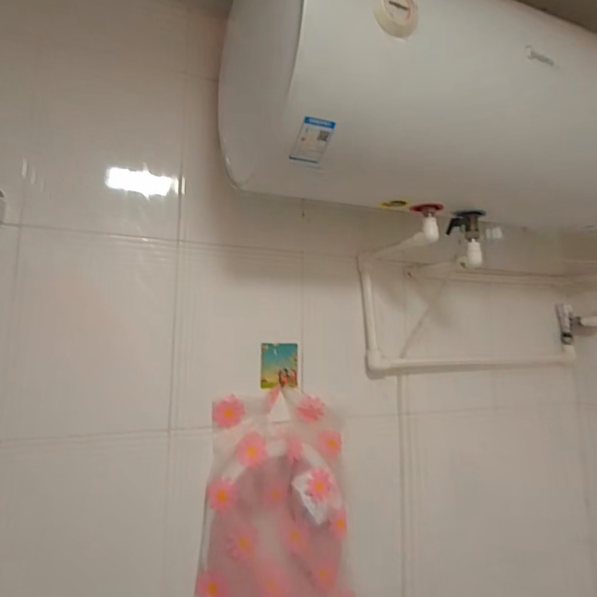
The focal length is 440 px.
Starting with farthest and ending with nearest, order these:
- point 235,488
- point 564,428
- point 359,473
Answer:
point 564,428 → point 359,473 → point 235,488

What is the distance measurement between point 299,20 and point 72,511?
0.791 metres

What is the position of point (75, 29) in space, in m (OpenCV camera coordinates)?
(-0.471, -0.566, 0.883)

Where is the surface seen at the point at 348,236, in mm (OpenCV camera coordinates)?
(103, -130, 921)

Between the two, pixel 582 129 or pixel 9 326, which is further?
pixel 582 129

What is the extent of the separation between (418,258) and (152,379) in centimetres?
59.7

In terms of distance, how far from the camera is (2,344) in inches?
27.35

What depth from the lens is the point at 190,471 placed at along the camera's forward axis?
774 mm

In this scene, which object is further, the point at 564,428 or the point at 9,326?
the point at 564,428

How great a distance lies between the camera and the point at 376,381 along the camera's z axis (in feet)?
3.074

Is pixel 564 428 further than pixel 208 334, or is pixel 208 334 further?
pixel 564 428

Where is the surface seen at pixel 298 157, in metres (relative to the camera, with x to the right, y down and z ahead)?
(0.000, -0.191, 0.587)

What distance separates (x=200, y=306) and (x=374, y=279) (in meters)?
0.367

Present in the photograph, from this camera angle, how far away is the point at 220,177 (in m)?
0.818

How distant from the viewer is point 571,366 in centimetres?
118.5

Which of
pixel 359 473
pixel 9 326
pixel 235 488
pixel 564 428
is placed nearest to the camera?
pixel 9 326

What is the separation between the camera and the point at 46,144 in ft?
3.053

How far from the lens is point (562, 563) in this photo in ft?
3.936

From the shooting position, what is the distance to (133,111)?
101.0 cm

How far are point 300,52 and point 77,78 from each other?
67.3 cm

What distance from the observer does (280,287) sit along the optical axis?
0.875 metres

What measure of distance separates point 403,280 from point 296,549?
1.836ft

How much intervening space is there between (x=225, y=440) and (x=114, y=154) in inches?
28.53
